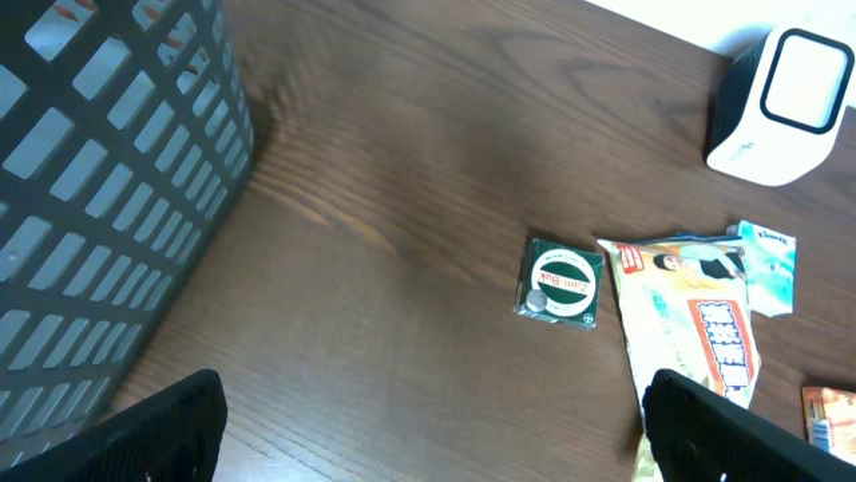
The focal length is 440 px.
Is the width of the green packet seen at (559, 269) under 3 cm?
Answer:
no
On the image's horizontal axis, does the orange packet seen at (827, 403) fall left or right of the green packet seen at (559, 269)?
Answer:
right
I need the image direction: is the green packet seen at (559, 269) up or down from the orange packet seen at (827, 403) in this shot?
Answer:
up
